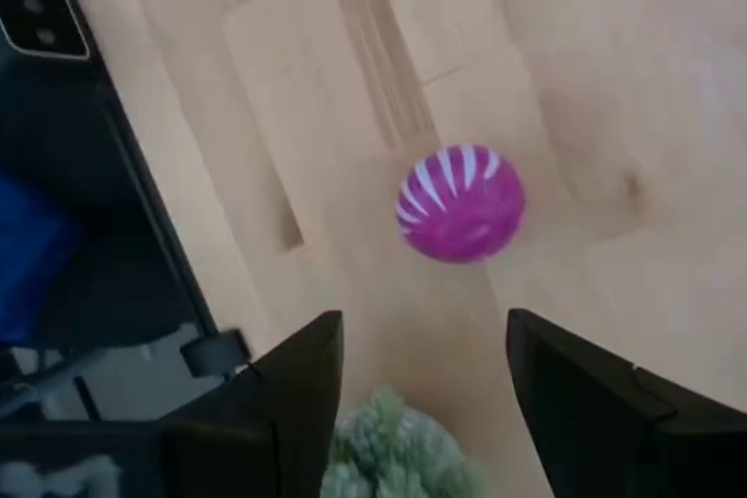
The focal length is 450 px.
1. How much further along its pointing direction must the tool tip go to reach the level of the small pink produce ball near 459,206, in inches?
Measured along the approach axis, the fingertips are short of the small pink produce ball near 459,206 by 2.9 inches.
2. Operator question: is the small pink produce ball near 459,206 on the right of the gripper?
yes
